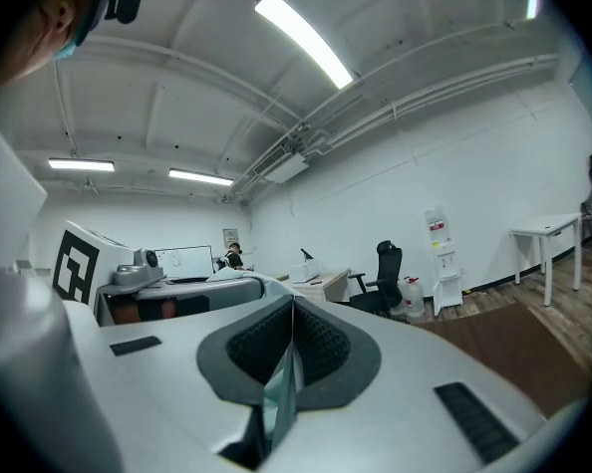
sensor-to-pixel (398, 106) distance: 4.6 ft
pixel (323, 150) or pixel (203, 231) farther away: Pixel (203, 231)
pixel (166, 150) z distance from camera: 6.7 ft
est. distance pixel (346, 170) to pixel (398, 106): 4.5 ft
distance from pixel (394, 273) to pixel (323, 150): 7.2 ft
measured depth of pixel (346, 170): 8.3 ft
